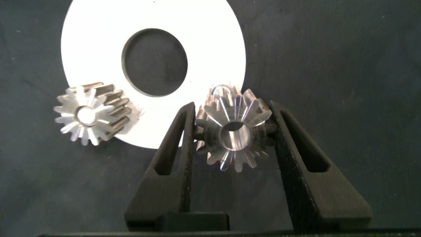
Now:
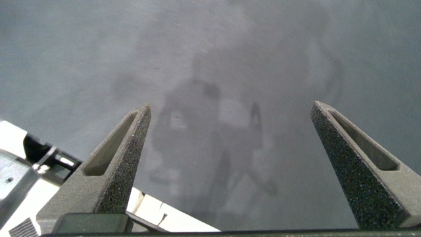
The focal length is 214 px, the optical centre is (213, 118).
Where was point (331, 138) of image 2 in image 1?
on the gripper
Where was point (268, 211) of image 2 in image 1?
out of view
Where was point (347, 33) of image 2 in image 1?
out of view
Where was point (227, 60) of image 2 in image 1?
out of view
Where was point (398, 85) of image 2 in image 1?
out of view
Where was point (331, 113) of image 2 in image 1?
on the gripper
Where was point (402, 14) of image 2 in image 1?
out of view
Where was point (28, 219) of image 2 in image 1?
out of view
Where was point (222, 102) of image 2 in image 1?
out of view
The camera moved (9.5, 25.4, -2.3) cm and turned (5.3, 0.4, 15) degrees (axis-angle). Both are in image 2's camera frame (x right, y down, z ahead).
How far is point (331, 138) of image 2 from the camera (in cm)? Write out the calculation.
In image 1: it moves with the camera, so can't triangulate
Depth ~ 10.4 cm
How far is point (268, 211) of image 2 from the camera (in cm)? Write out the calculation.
In image 1: out of view, so can't triangulate
Depth ~ 27.5 cm
